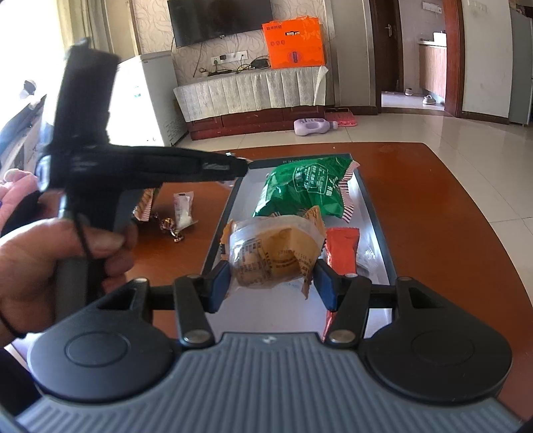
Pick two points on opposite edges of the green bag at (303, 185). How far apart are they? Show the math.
Real size ~ 9.8 cm
Endpoints: (264, 183), (348, 189)
Size in pixels = sqrt((348 - 264)**2 + (189 - 183)**2) = 84 px
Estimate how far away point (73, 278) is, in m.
0.109
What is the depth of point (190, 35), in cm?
173.2
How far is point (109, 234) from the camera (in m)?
0.120
